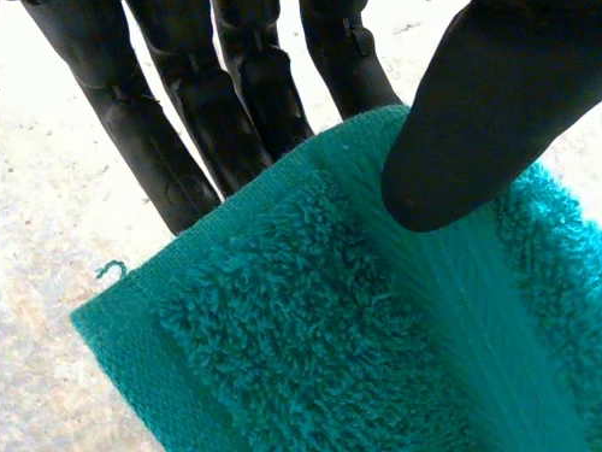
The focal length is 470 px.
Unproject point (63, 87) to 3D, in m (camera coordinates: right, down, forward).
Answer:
(-0.267, -0.156, 0.539)

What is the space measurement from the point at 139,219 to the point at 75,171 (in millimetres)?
87

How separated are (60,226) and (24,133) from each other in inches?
4.30

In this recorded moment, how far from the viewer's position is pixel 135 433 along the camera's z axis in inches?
20.98

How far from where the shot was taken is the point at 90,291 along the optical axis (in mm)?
533

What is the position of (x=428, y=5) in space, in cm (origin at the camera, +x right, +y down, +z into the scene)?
(18.2, -31.6, 67.3)

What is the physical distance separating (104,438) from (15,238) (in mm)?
241

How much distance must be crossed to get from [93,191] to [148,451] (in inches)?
11.88

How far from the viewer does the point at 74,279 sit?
530mm

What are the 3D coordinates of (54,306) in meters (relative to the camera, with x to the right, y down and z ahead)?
(-0.271, 0.089, 0.524)

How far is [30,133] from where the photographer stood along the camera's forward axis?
1.738 feet

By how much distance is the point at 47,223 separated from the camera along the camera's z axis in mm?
528

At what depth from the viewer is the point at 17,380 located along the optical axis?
0.511 m

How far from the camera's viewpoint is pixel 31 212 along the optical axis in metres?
0.525

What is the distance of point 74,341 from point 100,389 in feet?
0.202

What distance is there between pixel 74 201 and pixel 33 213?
0.143ft

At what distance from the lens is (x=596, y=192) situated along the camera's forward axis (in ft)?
2.545

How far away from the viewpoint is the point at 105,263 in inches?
21.19
